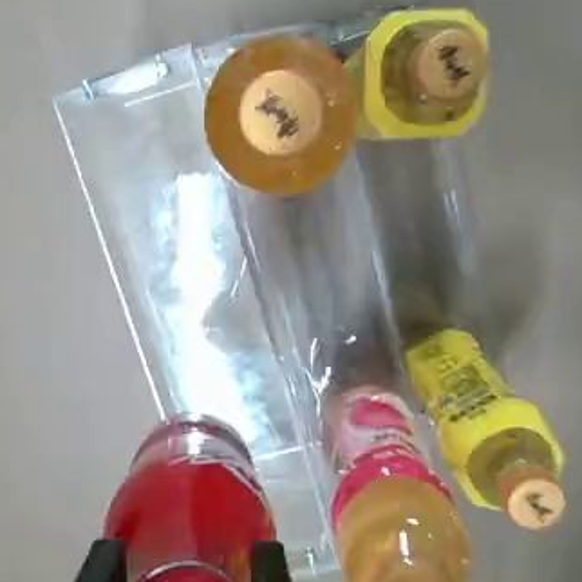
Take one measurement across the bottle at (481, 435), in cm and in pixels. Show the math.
Actual size ≈ 5.7 cm
Opposite edges: (446, 453), (536, 408)
Apparent size = √((536 - 446)² + (453 - 408)²) = 101 px
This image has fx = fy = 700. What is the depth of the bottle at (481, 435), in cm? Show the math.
Distance = focal length · actual size / apparent size = 700 · 5.7 / 101 = 39.5 cm
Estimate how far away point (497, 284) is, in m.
0.547
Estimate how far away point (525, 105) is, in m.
0.507
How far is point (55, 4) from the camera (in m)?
0.511
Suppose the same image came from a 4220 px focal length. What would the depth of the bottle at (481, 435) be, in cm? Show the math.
Distance = focal length · actual size / apparent size = 4220 · 5.7 / 101 = 238.2 cm
